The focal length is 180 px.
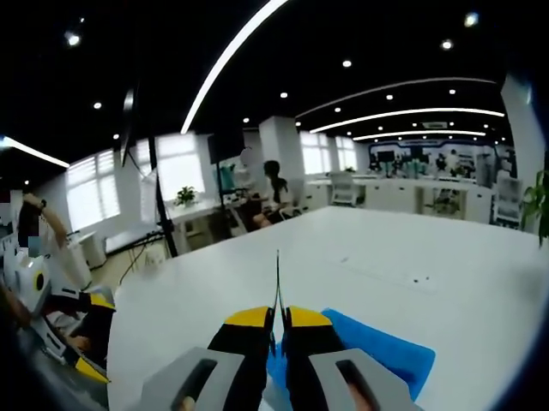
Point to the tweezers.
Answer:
(278,282)

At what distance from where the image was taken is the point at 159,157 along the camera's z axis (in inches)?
136.50

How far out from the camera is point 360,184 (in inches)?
101.28

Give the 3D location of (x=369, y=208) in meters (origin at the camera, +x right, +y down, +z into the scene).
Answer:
(1.392, -0.183, 2.479)

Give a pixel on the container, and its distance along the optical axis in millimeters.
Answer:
[377, 354], 154 millimeters

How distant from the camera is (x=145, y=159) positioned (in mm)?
3281

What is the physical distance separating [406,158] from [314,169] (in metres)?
2.945

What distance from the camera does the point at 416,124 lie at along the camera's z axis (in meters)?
3.599

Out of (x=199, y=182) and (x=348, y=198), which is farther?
(x=199, y=182)

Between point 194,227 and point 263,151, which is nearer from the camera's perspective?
point 194,227

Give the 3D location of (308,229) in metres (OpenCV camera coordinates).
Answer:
(0.130, 0.035, 0.739)

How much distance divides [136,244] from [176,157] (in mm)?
4020

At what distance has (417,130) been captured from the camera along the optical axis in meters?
3.719

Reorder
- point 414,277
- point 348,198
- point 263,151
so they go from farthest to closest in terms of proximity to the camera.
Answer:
point 263,151 > point 348,198 > point 414,277

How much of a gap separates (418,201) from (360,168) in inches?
148.68

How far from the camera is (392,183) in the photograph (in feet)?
6.842

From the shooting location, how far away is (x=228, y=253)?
0.602 m

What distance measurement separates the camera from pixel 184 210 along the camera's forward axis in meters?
2.267

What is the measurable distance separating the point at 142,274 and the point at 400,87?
14.605 ft
